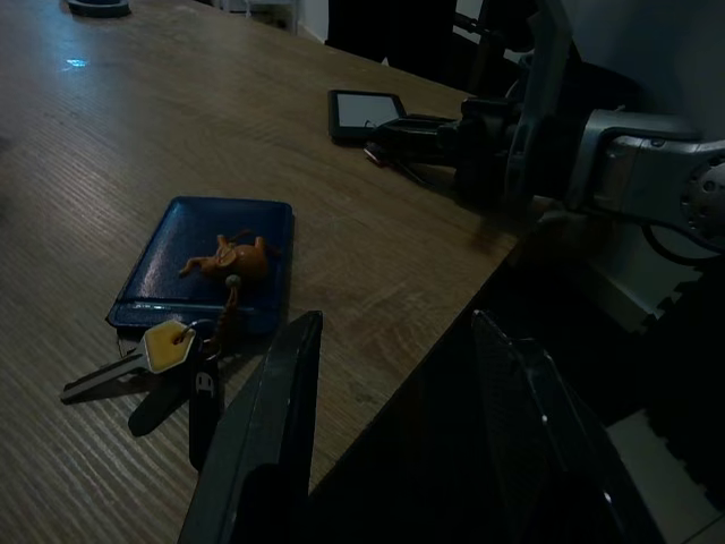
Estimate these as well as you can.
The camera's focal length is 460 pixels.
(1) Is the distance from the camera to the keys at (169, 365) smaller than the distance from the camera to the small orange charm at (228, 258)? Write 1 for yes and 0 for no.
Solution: 1
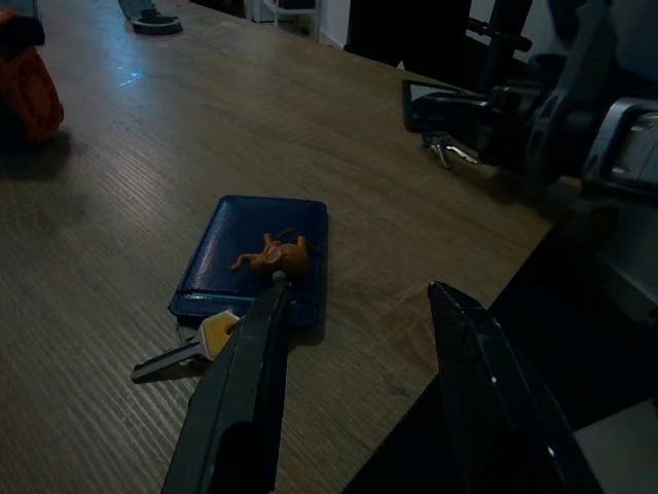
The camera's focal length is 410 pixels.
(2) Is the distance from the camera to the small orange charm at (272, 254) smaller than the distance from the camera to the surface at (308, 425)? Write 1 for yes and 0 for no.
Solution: 0
